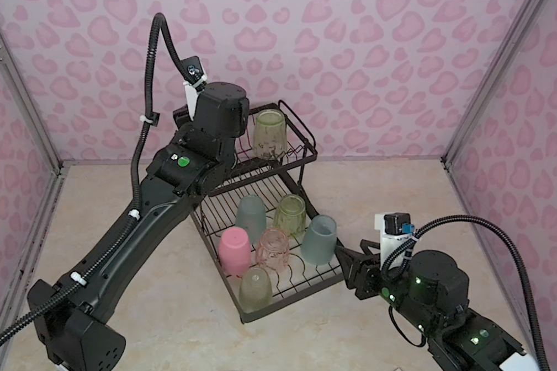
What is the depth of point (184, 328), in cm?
90.7
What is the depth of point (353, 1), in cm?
91.8
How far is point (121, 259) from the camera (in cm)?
47.9
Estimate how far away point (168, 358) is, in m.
0.867
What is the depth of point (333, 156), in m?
1.262
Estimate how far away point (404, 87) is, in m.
1.082
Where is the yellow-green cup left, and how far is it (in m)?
(270, 125), 0.912 m
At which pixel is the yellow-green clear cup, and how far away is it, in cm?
(288, 214), 96.8 cm
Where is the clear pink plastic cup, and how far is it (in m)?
(271, 246), 0.970 m
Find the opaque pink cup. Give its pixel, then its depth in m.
(233, 243), 0.895 m
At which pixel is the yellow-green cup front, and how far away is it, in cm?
(255, 284), 85.3 cm
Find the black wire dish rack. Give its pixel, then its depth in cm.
(274, 245), 96.7 cm
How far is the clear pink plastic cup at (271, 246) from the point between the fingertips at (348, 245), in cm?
25.1
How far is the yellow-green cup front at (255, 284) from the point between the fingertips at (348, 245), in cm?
21.3
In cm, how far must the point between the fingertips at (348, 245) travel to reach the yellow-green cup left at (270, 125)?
32.0
